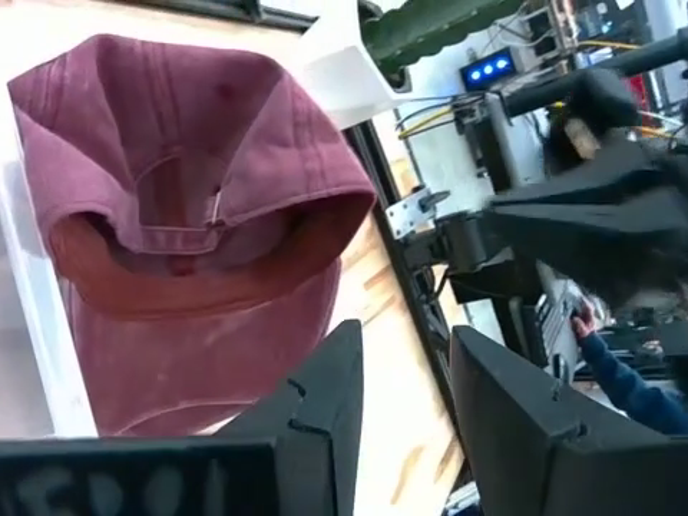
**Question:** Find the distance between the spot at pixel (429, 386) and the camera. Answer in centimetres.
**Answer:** It's roughly 76.6 centimetres from the lens.

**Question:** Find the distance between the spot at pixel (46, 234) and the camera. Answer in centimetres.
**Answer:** It's roughly 23.3 centimetres from the lens.

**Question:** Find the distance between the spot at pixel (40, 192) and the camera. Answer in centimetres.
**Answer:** It's roughly 23.5 centimetres from the lens.

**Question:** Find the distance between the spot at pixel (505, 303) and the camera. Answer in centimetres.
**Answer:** It's roughly 110.4 centimetres from the lens.

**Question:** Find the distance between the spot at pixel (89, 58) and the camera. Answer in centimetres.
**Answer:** It's roughly 28.7 centimetres from the lens.

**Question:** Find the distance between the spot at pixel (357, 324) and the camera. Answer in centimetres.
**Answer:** It's roughly 10.6 centimetres from the lens.

